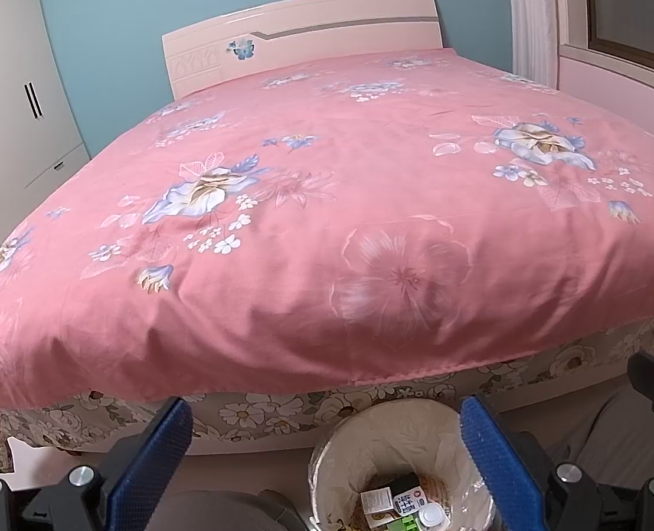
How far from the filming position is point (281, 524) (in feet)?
0.986

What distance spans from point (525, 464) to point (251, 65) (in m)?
2.448

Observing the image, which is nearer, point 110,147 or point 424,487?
point 424,487

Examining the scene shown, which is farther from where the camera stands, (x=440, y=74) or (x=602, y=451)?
(x=440, y=74)

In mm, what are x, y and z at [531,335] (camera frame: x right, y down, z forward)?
(246, 79, 379)

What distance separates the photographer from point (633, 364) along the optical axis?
10.5 cm

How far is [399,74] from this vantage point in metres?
1.308

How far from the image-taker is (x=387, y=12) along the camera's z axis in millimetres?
1883

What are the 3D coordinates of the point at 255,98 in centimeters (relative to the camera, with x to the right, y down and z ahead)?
(-28.6, -68.0, 133.3)

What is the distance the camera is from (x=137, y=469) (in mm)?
71

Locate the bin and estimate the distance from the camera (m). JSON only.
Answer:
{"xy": [330, 455], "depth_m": 0.451}

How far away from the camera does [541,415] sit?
2.208 ft

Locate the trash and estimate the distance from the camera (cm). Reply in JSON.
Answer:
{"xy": [402, 509], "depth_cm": 54.9}

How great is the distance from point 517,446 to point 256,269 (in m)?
0.336

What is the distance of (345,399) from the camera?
18.74 inches

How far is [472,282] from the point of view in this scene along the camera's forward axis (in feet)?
1.200

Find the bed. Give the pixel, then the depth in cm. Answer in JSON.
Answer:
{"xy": [384, 217], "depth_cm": 40.0}

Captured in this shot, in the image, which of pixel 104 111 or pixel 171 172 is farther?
pixel 104 111

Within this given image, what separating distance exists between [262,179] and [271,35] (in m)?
1.949

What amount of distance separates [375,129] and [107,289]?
22.31 inches
